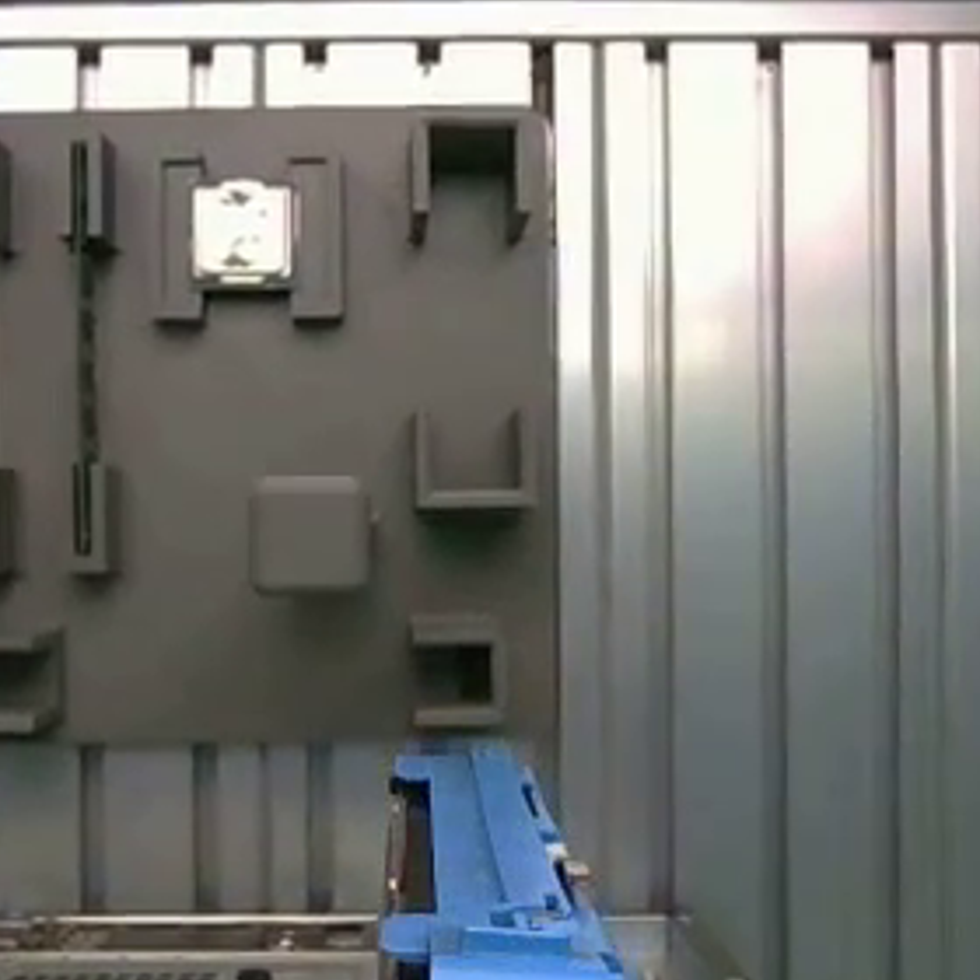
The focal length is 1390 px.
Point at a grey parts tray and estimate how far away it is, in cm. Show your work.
Position in the image: (253, 334)
Opposite edges: (248, 114), (256, 740)
Size in the image = √((256 − 248)² + (740 − 114)²) = 626 px
Real size ≈ 21.3 cm
Depth = focal length × real size ÷ size in the image = 1390 × 21.3 ÷ 626 = 47.3 cm
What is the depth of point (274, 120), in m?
0.47
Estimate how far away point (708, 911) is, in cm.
48.0
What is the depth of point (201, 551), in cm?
47.1
